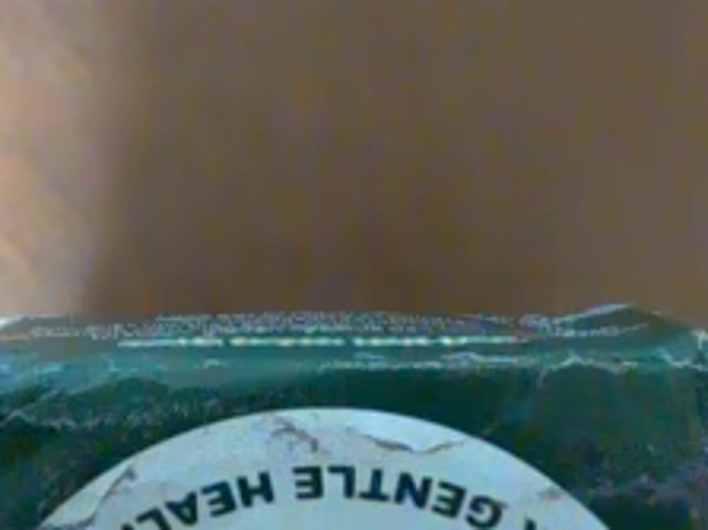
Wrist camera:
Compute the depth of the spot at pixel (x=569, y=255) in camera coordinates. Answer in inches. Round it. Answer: 5 inches
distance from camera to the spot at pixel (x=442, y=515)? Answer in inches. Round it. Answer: 3 inches
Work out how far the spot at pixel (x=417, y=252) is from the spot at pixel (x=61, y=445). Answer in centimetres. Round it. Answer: 6 centimetres
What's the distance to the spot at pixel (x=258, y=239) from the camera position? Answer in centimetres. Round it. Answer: 12 centimetres
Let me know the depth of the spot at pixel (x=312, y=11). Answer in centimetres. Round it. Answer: 12 centimetres
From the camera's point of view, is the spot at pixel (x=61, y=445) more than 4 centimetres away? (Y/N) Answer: Y
